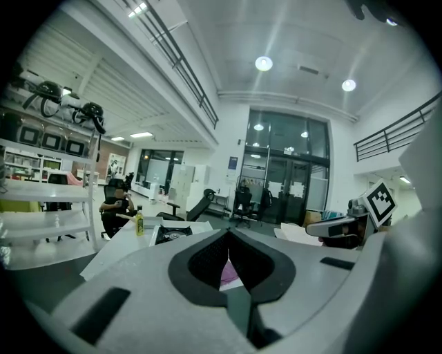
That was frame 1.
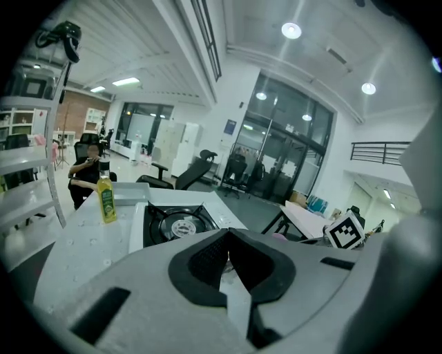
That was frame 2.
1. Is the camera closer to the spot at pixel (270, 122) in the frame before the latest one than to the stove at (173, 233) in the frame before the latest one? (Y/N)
N
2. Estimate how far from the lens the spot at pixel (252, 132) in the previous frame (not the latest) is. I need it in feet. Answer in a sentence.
The camera sees the spot at pixel (252, 132) in the previous frame (not the latest) at a depth of 12.8 feet.
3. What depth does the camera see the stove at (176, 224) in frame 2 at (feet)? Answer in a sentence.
The camera depth at the stove at (176, 224) in frame 2 is 0.9 feet.
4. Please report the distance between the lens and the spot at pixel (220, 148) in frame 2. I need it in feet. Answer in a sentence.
The spot at pixel (220, 148) in frame 2 appears at a camera distance of 10.5 feet.
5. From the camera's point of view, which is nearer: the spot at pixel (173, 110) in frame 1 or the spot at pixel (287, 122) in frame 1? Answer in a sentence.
Between the spot at pixel (287, 122) in frame 1 and the spot at pixel (173, 110) in frame 1, the nearer to the camera turns out to be the spot at pixel (173, 110) in frame 1.
